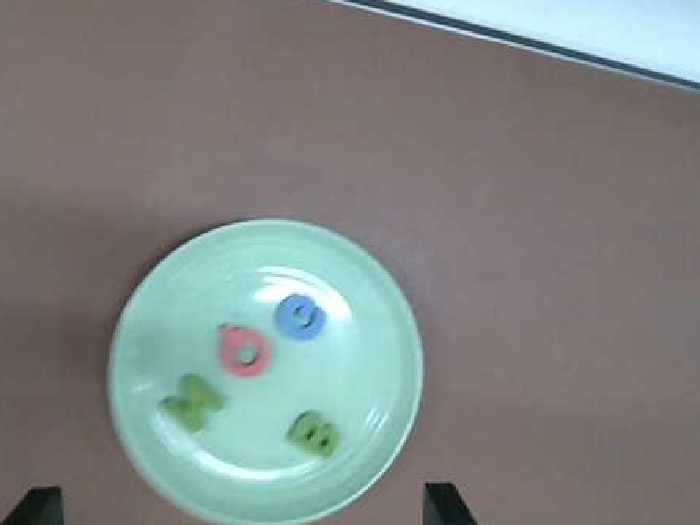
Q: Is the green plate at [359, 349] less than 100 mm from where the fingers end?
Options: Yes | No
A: No
